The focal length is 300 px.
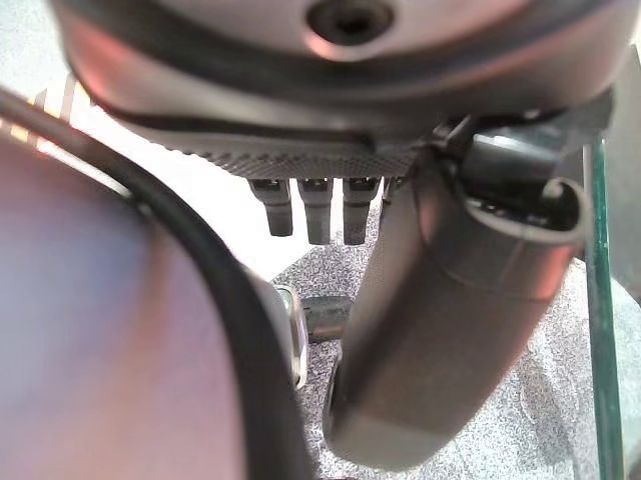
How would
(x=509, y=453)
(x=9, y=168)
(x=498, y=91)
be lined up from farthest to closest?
(x=509, y=453), (x=9, y=168), (x=498, y=91)

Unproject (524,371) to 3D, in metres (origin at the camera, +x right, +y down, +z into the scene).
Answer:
(0.344, 0.219, 0.556)

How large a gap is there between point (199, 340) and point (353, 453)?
56 mm

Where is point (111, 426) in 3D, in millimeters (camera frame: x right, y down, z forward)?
(-70, 54, 94)

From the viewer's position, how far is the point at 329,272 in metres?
0.531

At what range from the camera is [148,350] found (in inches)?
3.47

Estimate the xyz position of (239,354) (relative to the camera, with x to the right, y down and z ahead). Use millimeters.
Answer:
(-34, 37, 108)

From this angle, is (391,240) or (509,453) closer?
(391,240)

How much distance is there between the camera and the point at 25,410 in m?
0.089

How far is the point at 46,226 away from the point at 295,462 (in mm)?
125

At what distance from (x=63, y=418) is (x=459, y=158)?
13.3cm

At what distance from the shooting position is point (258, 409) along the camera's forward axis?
4.02 inches

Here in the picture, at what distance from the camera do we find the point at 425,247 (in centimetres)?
6.7

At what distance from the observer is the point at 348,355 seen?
9.1 cm

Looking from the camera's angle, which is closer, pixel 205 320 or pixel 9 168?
pixel 205 320

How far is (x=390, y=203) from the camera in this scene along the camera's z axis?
87mm

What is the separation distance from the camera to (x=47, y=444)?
87 mm

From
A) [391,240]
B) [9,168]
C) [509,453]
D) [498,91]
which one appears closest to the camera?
[498,91]

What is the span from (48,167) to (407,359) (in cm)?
11.3

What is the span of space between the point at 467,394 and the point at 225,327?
0.065m

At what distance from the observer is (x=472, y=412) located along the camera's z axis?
7.9 cm

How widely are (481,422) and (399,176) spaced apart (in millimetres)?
604

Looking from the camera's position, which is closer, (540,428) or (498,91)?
(498,91)
